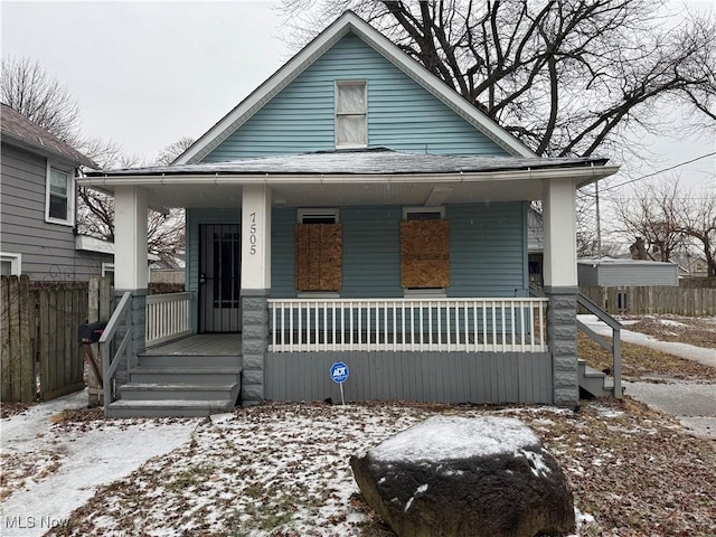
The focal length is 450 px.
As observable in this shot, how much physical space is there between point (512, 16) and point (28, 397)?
18.2 metres

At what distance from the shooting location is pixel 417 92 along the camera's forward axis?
838cm

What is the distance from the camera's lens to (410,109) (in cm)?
841

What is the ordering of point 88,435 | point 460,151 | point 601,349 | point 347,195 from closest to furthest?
point 88,435, point 347,195, point 460,151, point 601,349

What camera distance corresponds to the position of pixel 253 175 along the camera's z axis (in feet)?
18.3

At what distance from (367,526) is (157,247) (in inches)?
1038

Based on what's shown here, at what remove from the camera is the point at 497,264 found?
8047 millimetres

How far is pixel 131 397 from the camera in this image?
18.2 ft

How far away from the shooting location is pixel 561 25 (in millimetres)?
15203

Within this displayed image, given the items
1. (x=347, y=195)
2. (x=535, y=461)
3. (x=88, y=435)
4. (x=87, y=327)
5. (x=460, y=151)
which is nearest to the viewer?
(x=535, y=461)

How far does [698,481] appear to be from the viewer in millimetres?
3561

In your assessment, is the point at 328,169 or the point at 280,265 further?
the point at 280,265

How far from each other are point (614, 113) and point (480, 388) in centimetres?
1399

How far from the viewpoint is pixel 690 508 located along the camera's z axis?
312 centimetres

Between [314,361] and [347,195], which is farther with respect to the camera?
[347,195]

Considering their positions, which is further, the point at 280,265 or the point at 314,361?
the point at 280,265

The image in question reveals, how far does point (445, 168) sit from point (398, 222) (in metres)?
2.29

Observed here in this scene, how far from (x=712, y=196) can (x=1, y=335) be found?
32.4 meters

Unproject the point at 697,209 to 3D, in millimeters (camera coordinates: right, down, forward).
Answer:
(19744, -3415, 26188)

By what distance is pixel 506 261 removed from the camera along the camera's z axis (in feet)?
26.4

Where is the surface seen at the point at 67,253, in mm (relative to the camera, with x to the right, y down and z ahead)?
(-6925, -360, 10742)

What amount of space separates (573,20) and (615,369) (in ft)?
45.2

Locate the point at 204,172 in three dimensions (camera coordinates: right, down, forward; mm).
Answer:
(-1937, -1205, 5672)
